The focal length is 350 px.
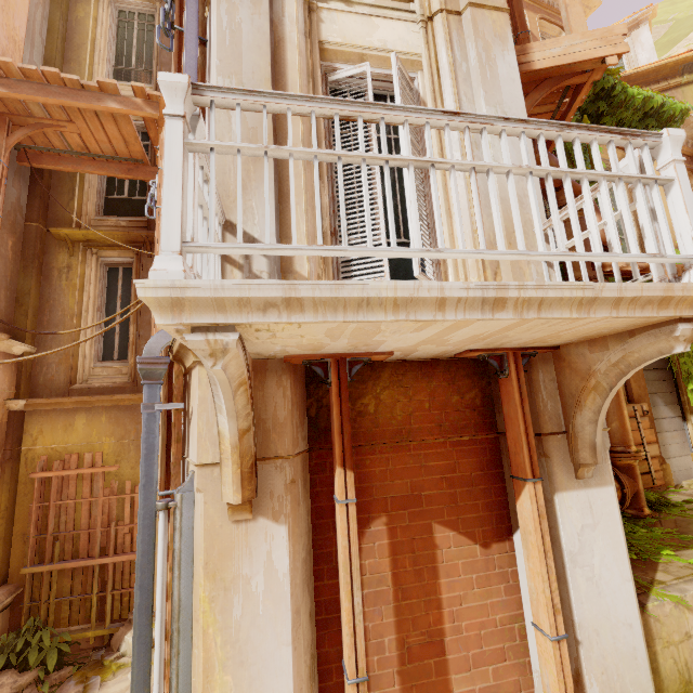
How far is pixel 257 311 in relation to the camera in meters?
1.59

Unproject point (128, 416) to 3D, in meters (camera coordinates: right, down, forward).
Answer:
(-4.50, 1.44, 7.15)

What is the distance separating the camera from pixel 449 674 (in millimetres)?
2795

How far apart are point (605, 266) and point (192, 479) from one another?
668 centimetres

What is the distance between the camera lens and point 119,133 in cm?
702

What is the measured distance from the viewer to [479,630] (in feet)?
9.51

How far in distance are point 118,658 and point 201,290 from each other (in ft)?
25.6

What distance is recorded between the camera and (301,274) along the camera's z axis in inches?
122

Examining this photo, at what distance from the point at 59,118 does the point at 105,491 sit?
23.7ft

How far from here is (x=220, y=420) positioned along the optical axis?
2.21m

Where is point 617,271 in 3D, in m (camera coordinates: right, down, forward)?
(2.12, -0.59, 2.71)

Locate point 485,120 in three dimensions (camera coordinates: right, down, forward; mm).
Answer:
(834, -1353, 2076)

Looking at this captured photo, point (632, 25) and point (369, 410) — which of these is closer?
point (369, 410)

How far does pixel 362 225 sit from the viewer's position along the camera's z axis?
150 inches

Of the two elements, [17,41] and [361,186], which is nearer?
[361,186]

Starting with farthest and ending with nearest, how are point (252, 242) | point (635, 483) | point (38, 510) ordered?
point (38, 510) → point (635, 483) → point (252, 242)

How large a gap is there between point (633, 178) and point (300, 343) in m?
2.38

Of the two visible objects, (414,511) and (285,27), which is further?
(285,27)

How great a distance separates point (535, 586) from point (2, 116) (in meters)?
10.6

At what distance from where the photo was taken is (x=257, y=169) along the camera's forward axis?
122 inches

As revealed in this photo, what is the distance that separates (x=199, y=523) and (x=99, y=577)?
20.9 ft

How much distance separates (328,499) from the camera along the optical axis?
9.46 ft

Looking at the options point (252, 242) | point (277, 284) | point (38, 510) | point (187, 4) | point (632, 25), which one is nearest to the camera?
point (277, 284)
